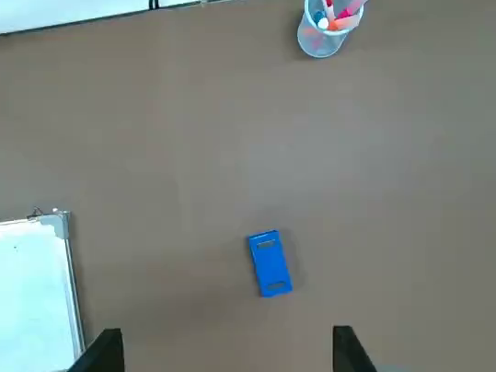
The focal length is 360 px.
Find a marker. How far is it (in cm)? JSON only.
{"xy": [328, 6], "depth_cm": 53.8}
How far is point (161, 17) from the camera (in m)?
0.631
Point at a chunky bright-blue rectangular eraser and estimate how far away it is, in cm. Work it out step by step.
Position in the image: (274, 281)
Edges: (262, 233), (277, 295)
Size in the image = √((277 − 262)² + (295 − 233)²) = 64 px
Physical size ≈ 10.8 cm
Distance = focal length × physical size ÷ size in the image = 360 × 10.8 ÷ 64 = 60.8 cm
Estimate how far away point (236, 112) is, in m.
0.633
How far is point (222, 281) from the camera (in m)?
0.637
